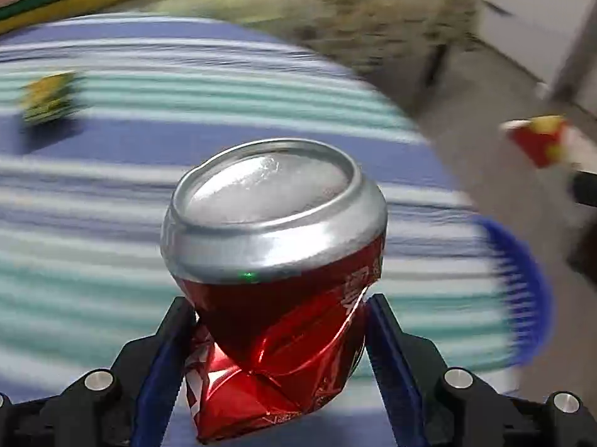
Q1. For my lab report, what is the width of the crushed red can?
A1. Looks like 1.8 inches.

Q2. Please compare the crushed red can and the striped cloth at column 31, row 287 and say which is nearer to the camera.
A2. Going with the crushed red can.

